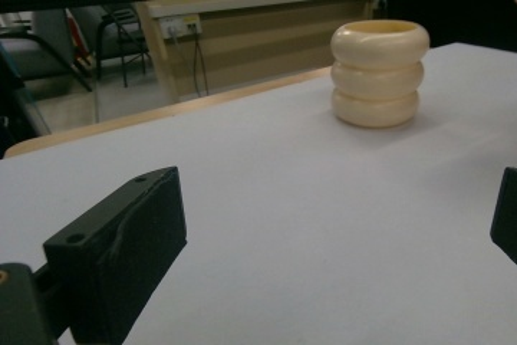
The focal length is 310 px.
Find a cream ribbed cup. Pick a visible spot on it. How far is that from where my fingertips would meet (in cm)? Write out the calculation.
Where the fingertips would meet: at (332, 190), depth ~ 11.2 cm
Cream ribbed cup: at (381, 74), depth ~ 31.2 cm
Forward = object depth - fingertip depth = 31.2 - 11.2 = 20.0 cm
Right of the fingertips ~ 6.8 cm
Down from the fingertips ~ -10.5 cm
Straight-line distance = sqrt(forward**2 + right**2 + down**2) = sqrt(20.0**2 + 6.8**2 + (-10.5)**2) = 23.6 cm
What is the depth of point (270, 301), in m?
0.177
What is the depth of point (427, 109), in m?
0.386
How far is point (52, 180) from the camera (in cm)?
29.6
